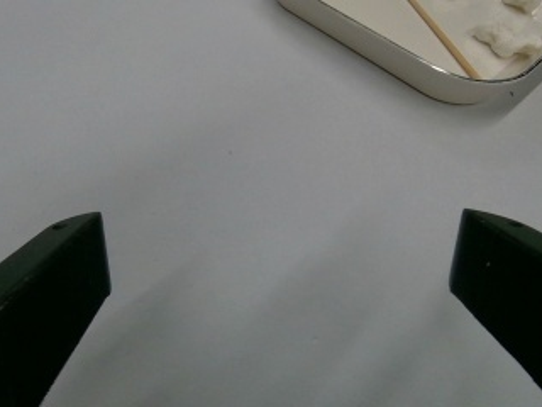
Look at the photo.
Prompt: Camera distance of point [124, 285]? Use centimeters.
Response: Around 11.4 centimeters

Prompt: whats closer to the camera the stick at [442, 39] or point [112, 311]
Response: Point [112, 311]

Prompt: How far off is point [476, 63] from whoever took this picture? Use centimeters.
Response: Around 19.4 centimeters

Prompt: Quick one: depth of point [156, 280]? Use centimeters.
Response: Around 11.6 centimeters

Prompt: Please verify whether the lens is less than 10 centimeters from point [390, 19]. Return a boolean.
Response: False

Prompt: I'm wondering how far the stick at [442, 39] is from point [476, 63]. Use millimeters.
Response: Around 23 millimeters

